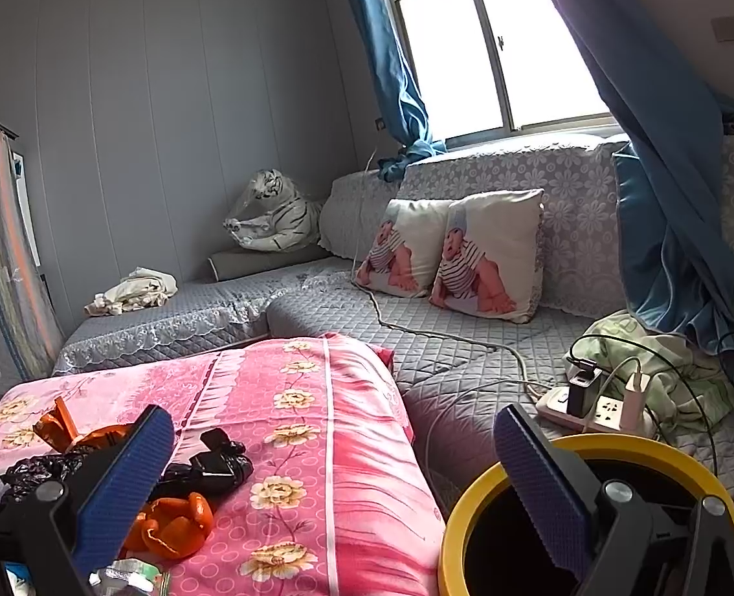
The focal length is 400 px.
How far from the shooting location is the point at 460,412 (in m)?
0.638

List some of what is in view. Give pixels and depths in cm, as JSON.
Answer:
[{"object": "grey sofa", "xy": [466, 365], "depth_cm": 80.0}, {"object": "yellow-rimmed bin", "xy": [456, 527], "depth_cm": 28.7}, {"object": "power strip", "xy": [589, 411], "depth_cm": 50.7}]

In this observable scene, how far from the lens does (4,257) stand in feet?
4.535

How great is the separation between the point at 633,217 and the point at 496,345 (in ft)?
1.450

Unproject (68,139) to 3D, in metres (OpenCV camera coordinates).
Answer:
(-1.849, -1.002, 1.826)

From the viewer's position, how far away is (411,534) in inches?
11.78

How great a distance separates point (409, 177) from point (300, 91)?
1.330m

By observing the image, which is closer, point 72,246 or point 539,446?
point 539,446

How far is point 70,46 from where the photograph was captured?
167.3cm

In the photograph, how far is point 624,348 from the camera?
1.850 ft

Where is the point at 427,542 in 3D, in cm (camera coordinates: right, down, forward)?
(5.8, 21.7, 30.4)

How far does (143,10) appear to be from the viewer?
1.854 meters

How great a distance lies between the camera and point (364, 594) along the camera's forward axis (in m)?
0.210

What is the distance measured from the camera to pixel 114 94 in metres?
1.915

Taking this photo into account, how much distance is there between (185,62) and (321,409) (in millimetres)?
2608

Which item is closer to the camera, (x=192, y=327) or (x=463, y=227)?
(x=463, y=227)

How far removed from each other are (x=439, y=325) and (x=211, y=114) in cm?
210.9

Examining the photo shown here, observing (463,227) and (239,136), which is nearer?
(463,227)
